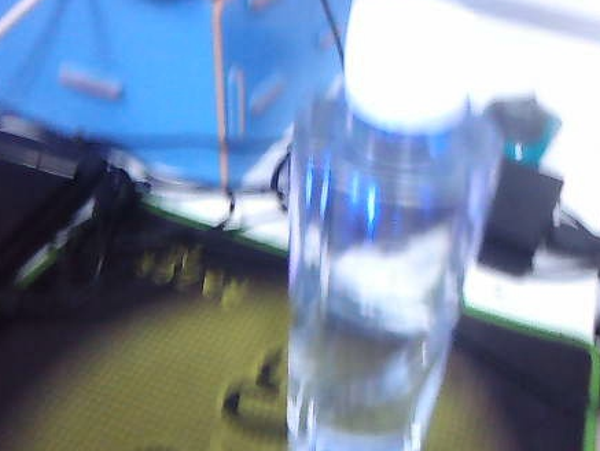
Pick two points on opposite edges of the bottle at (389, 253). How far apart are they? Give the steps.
Real size ≈ 5.1 cm
Edge pixels: (290, 232), (463, 270)
Size in the image = sqrt((463 - 290)^2 + (270 - 232)^2) = 177 px
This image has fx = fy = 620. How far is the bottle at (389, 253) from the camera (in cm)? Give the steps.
Depth = focal length * real size / size in the image = 620 * 5.1 / 177 = 17.9 cm
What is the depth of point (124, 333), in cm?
29.9
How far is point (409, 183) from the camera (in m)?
0.156
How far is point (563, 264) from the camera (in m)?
0.365
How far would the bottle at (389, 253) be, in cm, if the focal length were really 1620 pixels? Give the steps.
Depth = focal length * real size / size in the image = 1620 * 5.1 / 177 = 46.7 cm
